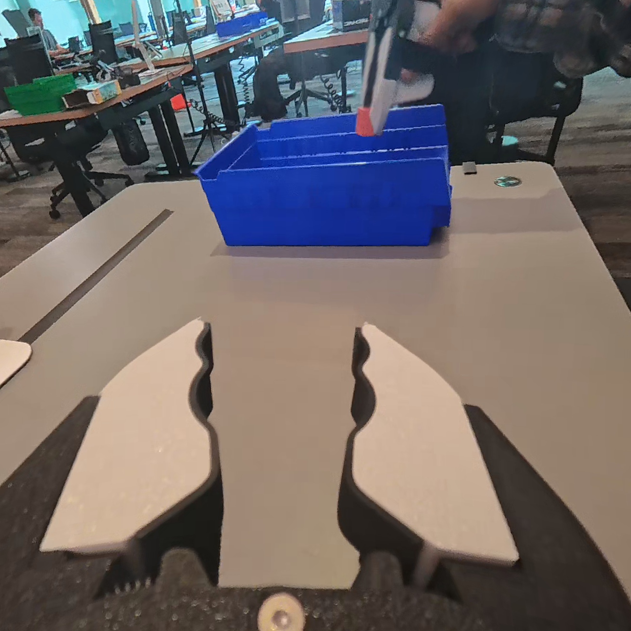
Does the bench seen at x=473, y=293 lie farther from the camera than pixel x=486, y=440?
yep

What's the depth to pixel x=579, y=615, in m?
Its depth is about 0.053 m.

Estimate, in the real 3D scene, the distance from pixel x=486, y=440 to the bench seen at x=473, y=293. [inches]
~13.3 in

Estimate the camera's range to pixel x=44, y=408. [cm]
About 32.3 cm.

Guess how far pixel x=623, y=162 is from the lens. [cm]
Around 245.6 cm.

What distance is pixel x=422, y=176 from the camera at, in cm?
42.2 cm from the camera.

